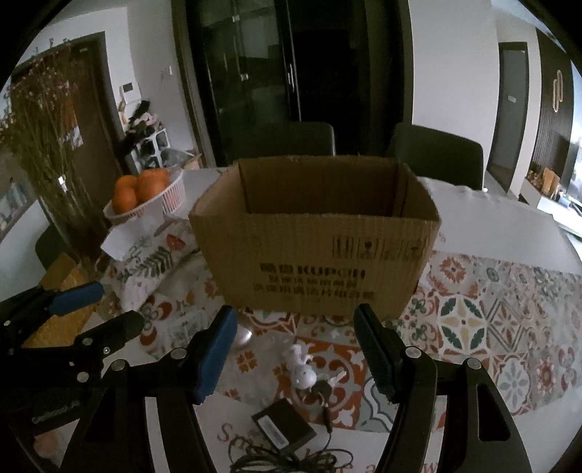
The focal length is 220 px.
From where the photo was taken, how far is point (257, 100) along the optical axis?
4.344 ft

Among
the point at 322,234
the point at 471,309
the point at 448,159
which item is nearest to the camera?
the point at 322,234

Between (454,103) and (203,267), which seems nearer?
(203,267)

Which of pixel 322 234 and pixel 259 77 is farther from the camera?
pixel 259 77

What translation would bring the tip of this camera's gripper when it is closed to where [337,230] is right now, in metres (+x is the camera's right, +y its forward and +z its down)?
(0.034, 0.049, -0.052)

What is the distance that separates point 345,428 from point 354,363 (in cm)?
7.8

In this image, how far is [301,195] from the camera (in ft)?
1.050

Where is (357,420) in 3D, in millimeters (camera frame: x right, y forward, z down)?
(65, 178, 176)

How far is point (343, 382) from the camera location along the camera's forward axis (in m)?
0.212

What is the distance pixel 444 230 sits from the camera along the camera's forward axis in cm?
37.0

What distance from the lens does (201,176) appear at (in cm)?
67.2

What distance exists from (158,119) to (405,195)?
6.769ft

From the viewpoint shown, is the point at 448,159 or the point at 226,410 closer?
the point at 226,410

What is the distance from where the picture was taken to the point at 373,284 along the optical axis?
215 mm

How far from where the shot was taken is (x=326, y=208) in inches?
12.90

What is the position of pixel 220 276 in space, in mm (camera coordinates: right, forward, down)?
(-86, 250, 30)

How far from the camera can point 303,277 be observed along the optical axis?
0.224 m

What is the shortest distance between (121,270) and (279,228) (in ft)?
0.972

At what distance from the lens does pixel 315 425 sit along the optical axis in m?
0.180

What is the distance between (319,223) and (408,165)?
0.675 m

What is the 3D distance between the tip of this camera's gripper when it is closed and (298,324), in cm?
15.5

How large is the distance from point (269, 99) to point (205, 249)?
1506 millimetres

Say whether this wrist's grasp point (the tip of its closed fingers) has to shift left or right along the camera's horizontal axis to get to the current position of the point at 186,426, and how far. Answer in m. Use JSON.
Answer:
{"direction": "left", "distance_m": 0.030}

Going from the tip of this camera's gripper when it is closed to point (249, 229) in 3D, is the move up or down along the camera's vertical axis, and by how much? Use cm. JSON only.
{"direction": "up", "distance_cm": 5.5}

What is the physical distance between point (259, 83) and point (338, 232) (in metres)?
1.573

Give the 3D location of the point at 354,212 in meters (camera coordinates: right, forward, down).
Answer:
(0.090, 0.324, -0.057)

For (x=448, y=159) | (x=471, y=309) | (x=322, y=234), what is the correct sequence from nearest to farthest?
(x=322, y=234) < (x=471, y=309) < (x=448, y=159)
